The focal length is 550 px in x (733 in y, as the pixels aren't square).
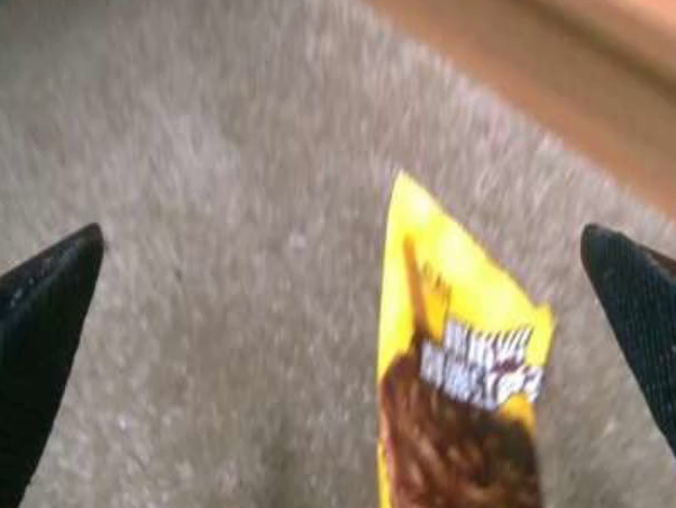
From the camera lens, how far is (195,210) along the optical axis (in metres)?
0.258

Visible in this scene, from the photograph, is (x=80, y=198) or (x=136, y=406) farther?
(x=80, y=198)

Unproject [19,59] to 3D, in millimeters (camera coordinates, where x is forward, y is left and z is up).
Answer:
(305, 189, 87)

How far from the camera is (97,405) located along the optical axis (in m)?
0.206

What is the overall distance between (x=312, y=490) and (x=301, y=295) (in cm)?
6.5

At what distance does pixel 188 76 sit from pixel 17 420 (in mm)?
246

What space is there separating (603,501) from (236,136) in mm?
204

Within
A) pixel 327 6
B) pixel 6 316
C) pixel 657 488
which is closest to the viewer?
pixel 6 316

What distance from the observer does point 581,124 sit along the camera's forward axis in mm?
269

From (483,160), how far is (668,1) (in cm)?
9.2

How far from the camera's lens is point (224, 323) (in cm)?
22.8

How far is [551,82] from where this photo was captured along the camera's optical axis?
270 mm

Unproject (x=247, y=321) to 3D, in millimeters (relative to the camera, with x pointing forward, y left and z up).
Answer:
(229, 39, -21)

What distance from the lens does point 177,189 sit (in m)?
0.265

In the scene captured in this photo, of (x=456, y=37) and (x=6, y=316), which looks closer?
(x=6, y=316)

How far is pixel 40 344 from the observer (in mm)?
89

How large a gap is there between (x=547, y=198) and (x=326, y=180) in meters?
0.105

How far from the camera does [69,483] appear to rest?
0.192 meters

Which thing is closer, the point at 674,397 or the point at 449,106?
the point at 674,397

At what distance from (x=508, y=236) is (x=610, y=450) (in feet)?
0.261

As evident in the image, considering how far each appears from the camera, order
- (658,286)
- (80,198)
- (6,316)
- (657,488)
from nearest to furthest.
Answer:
(6,316) < (658,286) < (657,488) < (80,198)

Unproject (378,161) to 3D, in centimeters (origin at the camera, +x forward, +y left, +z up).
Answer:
(27.9, -2.0, 3.6)

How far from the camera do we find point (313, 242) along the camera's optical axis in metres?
0.252
